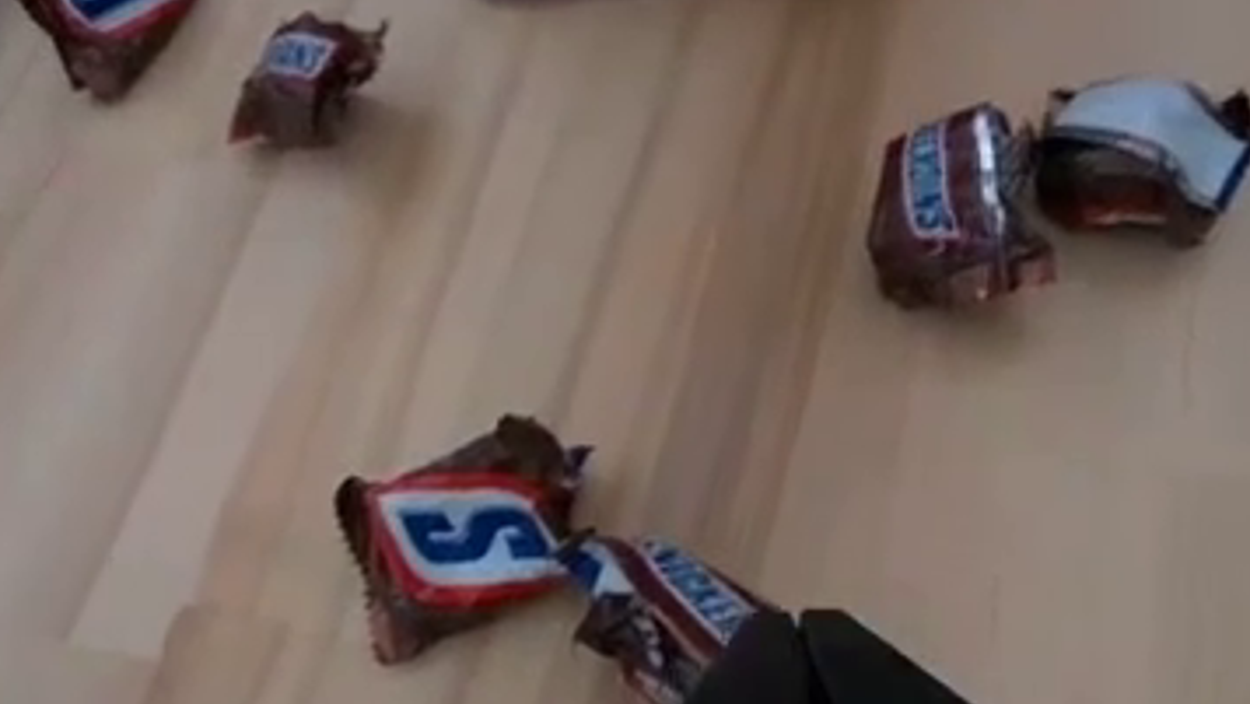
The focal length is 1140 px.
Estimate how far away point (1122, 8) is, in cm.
25.1
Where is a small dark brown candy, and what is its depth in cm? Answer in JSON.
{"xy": [323, 57], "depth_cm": 26.0}
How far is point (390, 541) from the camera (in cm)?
20.9
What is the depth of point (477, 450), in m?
0.21
